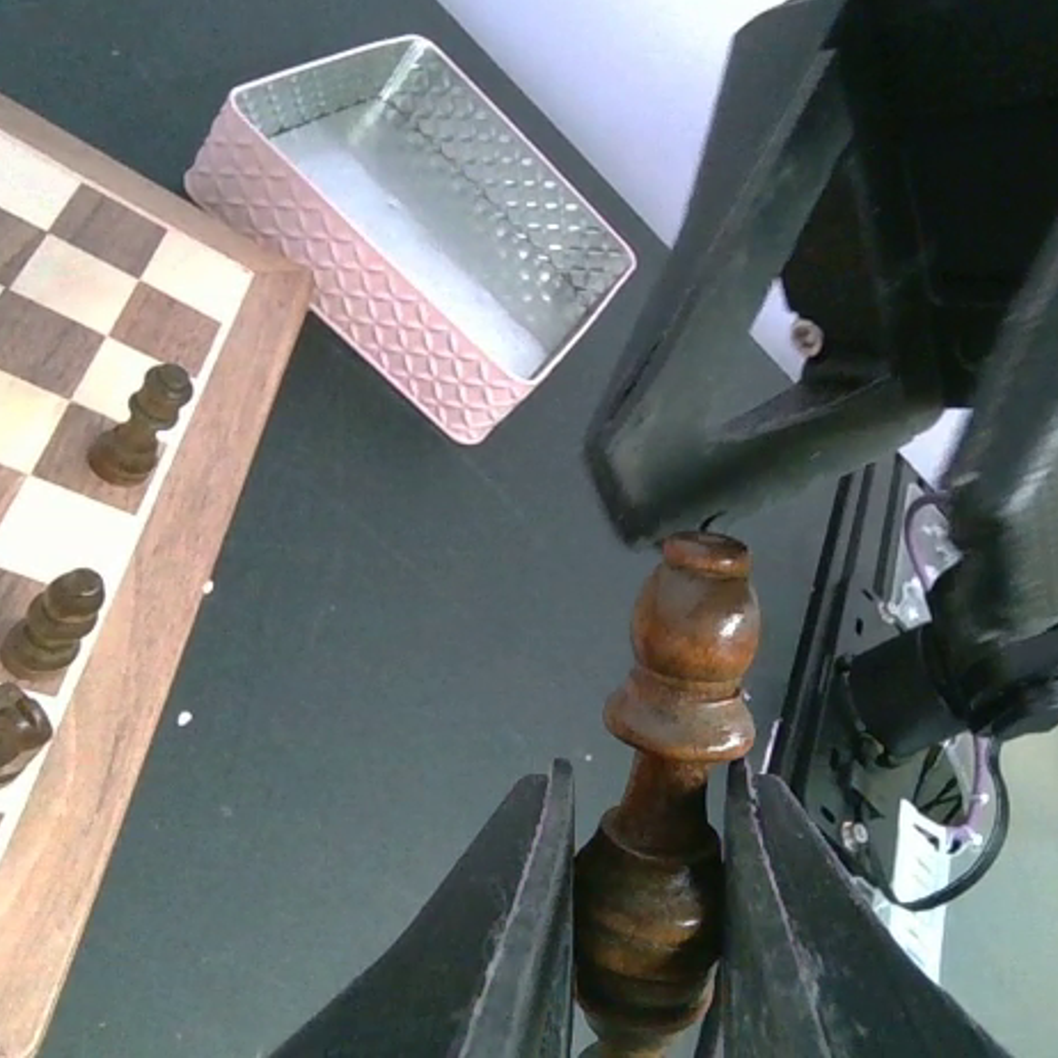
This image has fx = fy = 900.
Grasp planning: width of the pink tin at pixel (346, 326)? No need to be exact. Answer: 20 cm
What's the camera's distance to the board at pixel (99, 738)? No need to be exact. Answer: 23 cm
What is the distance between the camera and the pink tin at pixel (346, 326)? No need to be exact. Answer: 40 cm
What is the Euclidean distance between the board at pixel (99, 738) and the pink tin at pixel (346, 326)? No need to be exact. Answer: 22 cm
